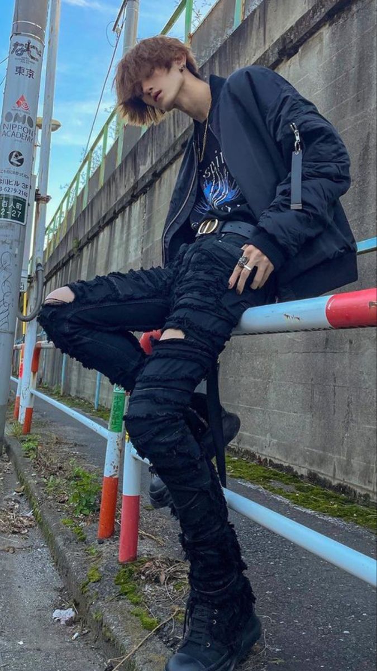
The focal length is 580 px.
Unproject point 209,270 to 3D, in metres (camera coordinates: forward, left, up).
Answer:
(1.48, -0.05, 0.17)

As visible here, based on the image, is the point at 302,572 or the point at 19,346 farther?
the point at 19,346

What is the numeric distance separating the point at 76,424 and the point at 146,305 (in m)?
4.56

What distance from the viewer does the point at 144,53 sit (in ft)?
5.99

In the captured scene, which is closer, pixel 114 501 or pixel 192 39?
pixel 114 501

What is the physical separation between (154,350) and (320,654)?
91 centimetres

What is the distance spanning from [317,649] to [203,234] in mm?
1187

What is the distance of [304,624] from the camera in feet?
5.57

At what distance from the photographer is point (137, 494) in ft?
6.93

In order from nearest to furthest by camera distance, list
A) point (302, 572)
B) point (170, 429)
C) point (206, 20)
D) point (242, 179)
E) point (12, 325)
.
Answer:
point (170, 429) → point (242, 179) → point (302, 572) → point (12, 325) → point (206, 20)

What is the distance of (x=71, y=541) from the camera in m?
2.36

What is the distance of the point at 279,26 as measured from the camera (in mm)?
4309

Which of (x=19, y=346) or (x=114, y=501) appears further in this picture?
(x=19, y=346)

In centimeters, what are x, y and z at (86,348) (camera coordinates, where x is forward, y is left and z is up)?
(178, 31, -4)

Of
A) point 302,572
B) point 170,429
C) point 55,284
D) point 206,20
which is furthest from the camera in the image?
point 55,284

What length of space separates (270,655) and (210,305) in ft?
3.05

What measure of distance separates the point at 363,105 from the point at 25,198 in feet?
8.78

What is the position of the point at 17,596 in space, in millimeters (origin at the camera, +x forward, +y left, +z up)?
(2150, 632, -965)

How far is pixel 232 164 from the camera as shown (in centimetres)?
168

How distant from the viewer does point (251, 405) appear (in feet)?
13.9

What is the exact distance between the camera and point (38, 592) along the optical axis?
7.18 ft

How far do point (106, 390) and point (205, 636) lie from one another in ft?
22.1

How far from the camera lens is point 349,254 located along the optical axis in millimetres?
1566
